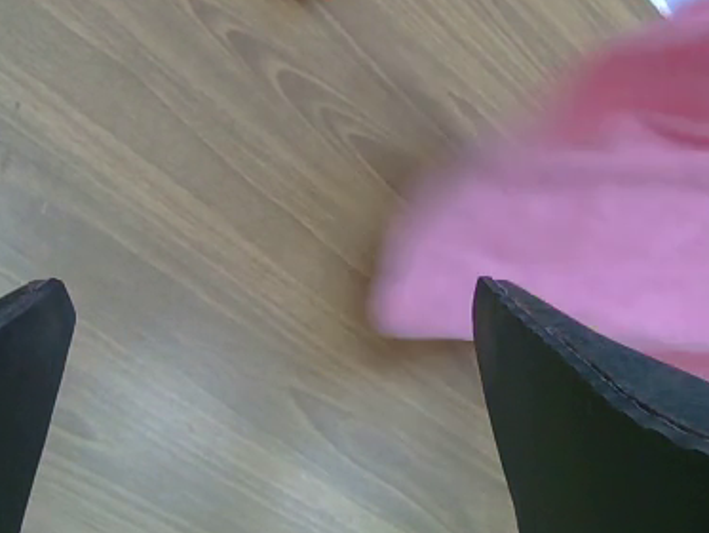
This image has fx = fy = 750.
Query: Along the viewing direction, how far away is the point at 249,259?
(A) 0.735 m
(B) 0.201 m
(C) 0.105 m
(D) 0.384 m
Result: (D) 0.384 m
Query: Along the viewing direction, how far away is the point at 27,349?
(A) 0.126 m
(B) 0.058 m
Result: (A) 0.126 m
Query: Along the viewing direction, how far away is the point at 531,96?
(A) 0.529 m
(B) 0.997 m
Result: (A) 0.529 m
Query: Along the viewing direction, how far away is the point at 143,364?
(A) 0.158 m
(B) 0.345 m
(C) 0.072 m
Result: (B) 0.345 m
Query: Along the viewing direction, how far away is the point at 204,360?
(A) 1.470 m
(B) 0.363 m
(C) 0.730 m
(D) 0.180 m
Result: (B) 0.363 m
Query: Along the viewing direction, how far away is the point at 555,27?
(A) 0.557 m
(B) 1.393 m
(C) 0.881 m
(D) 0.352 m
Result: (A) 0.557 m
